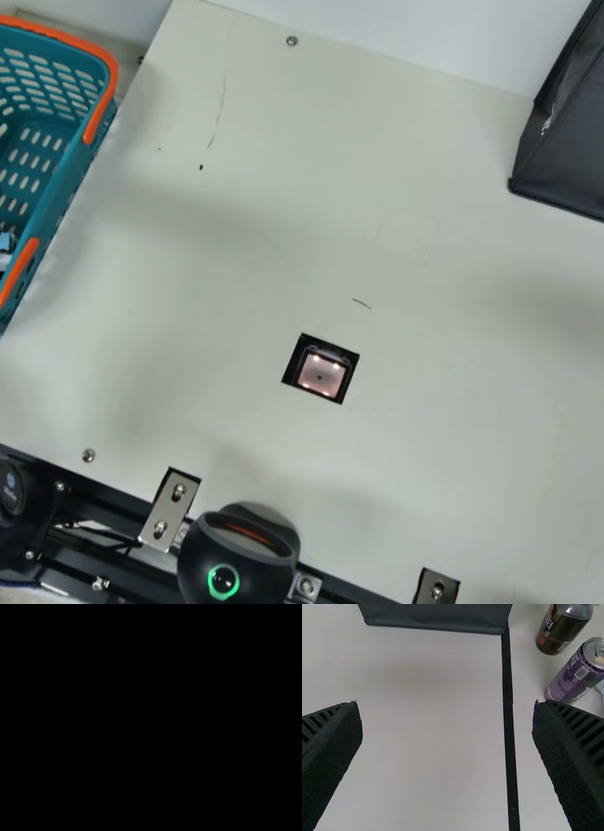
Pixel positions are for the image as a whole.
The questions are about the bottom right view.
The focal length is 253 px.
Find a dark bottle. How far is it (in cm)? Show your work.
Pixel: (566, 618)
Edges: (550, 605), (586, 624)
Apparent size = sqrt((586 - 550)^2 + (624 - 605)^2) = 41 px
Physical size ≈ 7.0 cm
Distance from the camera = focal length * physical size / apparent size = 253 * 7.0 / 41 = 43.2 cm
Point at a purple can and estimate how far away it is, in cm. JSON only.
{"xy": [583, 669], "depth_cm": 35.9}
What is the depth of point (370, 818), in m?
0.378
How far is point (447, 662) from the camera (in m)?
0.502
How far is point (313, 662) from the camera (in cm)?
48.1
